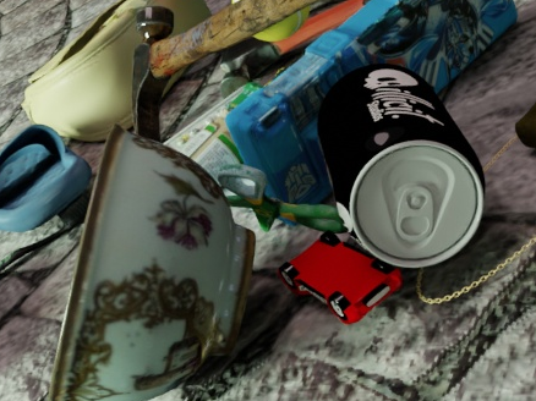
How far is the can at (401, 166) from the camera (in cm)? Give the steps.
Edges: (402, 67), (402, 268)
True size ≈ 11.6 cm
Apparent size = 268 - 67 = 201 px
Focal length ≈ 1120 px
Distance from the camera = focal length · true size / apparent size = 1120 · 11.6 / 201 = 64.6 cm
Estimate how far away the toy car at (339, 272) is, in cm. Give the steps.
Edges: (278, 272), (401, 284)
True size ≈ 7.0 cm
Apparent size = √((401 - 278)² + (284 - 272)²) = 124 px
Distance from the camera = focal length · true size / apparent size = 1120 · 7.0 / 124 = 63.2 cm
